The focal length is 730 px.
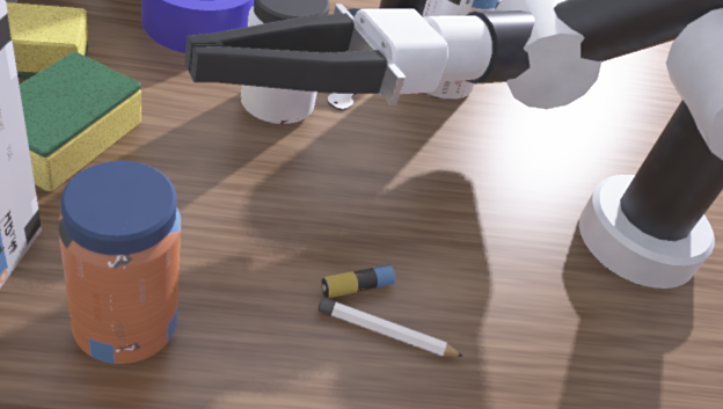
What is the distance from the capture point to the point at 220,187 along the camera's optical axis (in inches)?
21.63

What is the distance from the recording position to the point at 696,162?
0.502m

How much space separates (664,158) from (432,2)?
235 mm

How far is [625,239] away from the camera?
546 mm

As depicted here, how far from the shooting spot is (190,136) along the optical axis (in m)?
0.582

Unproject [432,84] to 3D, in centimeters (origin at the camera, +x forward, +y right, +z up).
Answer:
(52.2, 5.1, 8.7)

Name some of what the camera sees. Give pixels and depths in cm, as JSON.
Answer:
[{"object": "jar", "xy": [121, 260], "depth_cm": 36.4}]

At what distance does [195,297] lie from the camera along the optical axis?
47.6 cm

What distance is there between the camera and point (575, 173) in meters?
0.645

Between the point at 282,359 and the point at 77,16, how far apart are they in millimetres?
352

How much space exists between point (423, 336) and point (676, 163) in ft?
0.699

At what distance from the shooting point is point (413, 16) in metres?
0.529

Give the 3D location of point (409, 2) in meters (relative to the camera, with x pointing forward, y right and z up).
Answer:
(0.719, 0.048, 0.200)

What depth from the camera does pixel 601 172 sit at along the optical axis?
2.145 ft
